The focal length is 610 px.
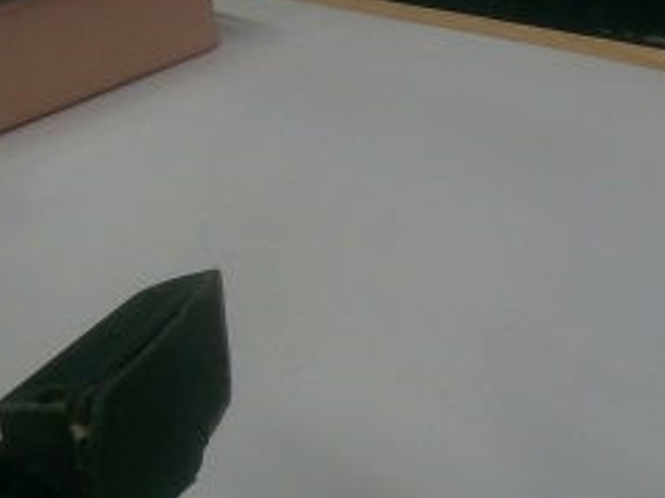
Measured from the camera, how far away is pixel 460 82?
0.42m

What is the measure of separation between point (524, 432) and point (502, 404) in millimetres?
13

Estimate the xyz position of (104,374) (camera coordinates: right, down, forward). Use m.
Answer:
(-0.023, 0.013, 0.066)

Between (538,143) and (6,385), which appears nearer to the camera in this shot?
(6,385)

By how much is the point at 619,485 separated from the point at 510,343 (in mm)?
66

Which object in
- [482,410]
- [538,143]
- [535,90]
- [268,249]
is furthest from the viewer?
[535,90]

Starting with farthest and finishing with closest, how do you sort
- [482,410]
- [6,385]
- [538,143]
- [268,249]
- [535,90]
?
[535,90] → [538,143] → [268,249] → [6,385] → [482,410]

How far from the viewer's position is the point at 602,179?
0.992 ft

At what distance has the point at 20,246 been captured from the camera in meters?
0.32

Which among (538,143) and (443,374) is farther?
(538,143)

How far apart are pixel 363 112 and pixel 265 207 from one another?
0.12 m

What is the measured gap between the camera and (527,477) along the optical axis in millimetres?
179

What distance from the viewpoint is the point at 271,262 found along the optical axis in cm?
28.3

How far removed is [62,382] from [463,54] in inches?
17.71

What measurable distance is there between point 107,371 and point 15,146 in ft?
1.30

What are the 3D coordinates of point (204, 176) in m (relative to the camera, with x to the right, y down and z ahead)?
(-0.069, -0.040, 0.355)

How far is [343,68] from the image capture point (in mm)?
463

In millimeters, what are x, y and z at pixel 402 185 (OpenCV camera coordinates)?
(38, -34, 322)

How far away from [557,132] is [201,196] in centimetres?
20.7

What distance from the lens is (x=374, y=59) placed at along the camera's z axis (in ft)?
1.54

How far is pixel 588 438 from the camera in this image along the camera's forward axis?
18.5 centimetres

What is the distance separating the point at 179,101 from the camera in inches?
17.53

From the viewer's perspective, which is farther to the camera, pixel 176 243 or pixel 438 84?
pixel 438 84
